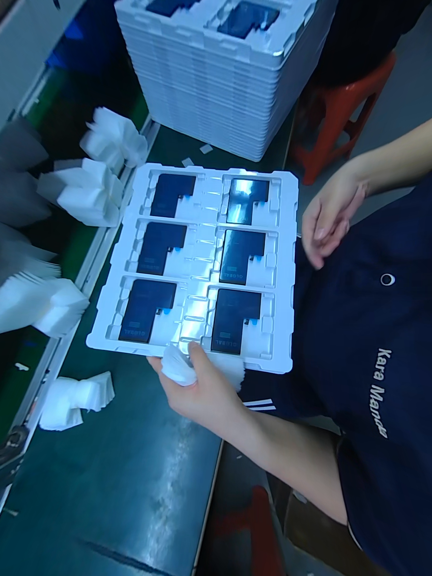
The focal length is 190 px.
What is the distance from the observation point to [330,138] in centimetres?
99.3

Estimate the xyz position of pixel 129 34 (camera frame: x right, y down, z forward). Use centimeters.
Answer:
(-14.2, -42.0, 31.1)

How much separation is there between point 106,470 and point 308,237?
474mm

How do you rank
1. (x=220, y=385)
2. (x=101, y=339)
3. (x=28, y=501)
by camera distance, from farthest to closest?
(x=28, y=501) > (x=101, y=339) > (x=220, y=385)

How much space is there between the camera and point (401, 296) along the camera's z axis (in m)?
0.168

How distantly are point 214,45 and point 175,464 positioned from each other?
0.621 m

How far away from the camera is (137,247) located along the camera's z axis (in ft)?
1.010

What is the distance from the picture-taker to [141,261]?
297 millimetres

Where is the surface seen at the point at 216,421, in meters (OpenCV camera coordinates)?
(0.000, 0.148, 0.208)

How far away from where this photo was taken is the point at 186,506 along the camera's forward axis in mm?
275

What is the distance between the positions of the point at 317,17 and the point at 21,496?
0.886 metres

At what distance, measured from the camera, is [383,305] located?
18.0 centimetres

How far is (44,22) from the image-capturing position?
23.2 cm

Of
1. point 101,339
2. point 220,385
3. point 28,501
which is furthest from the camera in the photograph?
point 28,501

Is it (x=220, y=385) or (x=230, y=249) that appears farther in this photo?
(x=230, y=249)

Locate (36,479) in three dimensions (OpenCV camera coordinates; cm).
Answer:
(-28.0, 29.9, 29.4)

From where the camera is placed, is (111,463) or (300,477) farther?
(111,463)

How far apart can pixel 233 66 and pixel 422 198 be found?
0.316 metres

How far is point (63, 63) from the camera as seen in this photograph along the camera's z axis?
524 mm

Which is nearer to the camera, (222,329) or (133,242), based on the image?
(222,329)

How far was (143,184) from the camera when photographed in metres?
0.330

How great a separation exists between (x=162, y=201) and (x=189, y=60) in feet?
0.725

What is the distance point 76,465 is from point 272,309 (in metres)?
0.390
